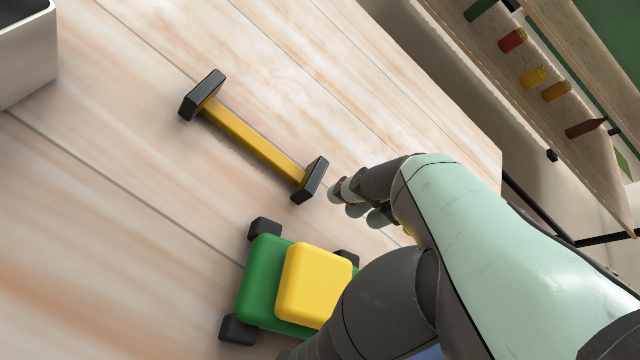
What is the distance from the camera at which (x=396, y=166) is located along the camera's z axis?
0.15m

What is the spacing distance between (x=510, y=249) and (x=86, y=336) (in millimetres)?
278

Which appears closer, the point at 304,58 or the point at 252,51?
the point at 252,51

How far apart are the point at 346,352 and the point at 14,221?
26.0cm

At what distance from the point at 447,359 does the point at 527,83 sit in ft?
7.90

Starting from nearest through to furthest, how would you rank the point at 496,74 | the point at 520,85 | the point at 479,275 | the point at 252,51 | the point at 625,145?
the point at 479,275 → the point at 252,51 → the point at 496,74 → the point at 520,85 → the point at 625,145

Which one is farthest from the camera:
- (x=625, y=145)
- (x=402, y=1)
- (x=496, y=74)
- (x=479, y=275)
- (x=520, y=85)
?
(x=625, y=145)

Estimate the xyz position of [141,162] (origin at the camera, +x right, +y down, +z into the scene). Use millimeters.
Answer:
(-160, -16, 299)

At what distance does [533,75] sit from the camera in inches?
79.12

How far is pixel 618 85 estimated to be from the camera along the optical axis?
2161 millimetres

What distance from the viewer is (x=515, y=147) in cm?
289.0

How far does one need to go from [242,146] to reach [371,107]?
24.3cm

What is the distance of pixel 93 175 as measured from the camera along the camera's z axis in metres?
0.27

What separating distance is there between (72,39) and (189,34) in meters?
0.11

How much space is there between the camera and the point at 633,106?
2.19m

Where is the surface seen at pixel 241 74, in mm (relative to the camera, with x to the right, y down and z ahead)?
(-95, -127, 401)

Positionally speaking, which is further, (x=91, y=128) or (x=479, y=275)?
(x=91, y=128)

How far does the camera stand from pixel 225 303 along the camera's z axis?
29.5 cm

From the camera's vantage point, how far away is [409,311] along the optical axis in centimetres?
9.1

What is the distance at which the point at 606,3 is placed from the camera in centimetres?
435.5

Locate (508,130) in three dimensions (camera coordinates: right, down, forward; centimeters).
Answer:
(166.6, -43.7, 294.2)

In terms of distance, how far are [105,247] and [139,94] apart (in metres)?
0.15

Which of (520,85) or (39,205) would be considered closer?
(39,205)
